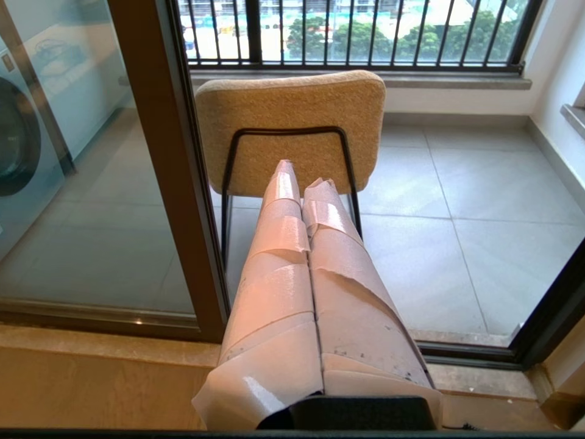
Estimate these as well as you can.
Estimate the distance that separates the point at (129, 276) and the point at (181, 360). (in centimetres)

I get 35 centimetres.

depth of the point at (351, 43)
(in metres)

Maybe 2.38 metres.

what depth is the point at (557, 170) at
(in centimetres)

It's about 206 centimetres away.

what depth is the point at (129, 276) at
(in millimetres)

1203 millimetres, roughly.

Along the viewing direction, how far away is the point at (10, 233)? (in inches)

The point at (10, 233) sits about 44 inches away.

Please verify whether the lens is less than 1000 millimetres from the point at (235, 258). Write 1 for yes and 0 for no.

0

